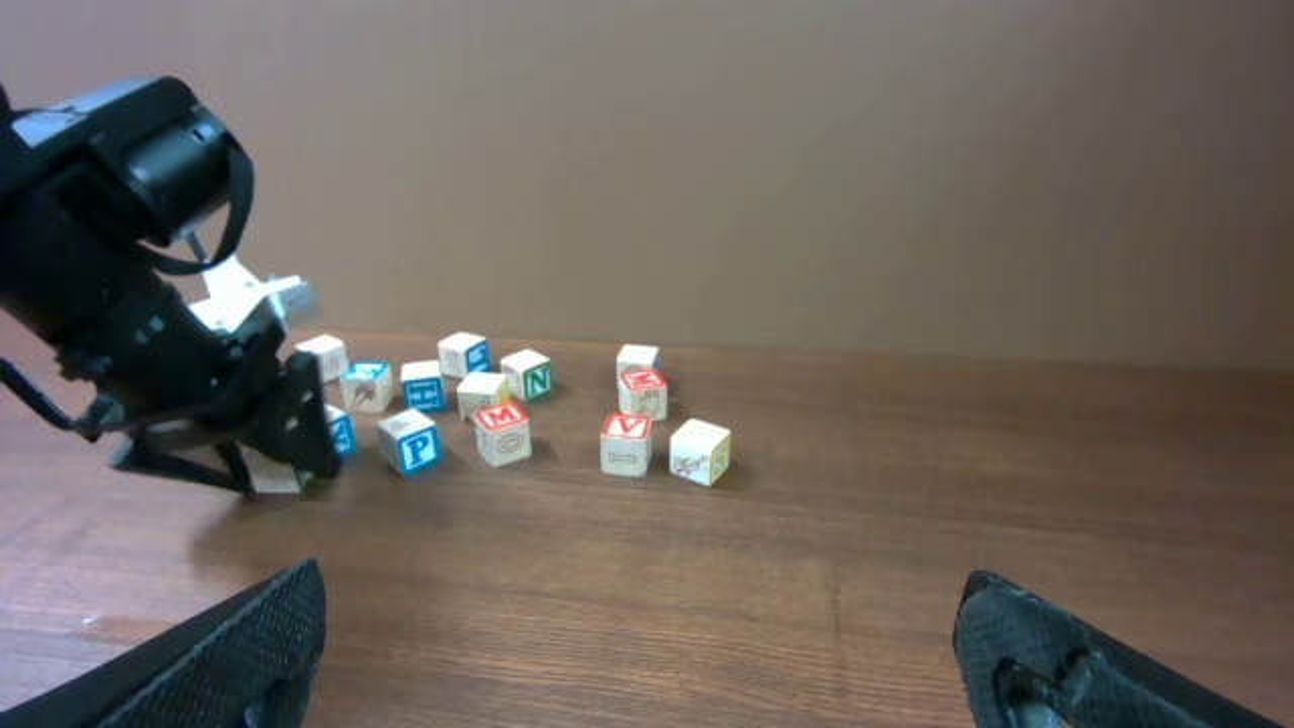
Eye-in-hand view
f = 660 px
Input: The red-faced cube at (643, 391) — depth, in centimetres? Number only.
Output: 49.2
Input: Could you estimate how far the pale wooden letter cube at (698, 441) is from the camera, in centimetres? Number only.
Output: 42.6
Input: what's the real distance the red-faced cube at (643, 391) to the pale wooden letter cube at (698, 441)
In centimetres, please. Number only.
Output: 8.0
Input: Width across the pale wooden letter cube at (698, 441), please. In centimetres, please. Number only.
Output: 4.2
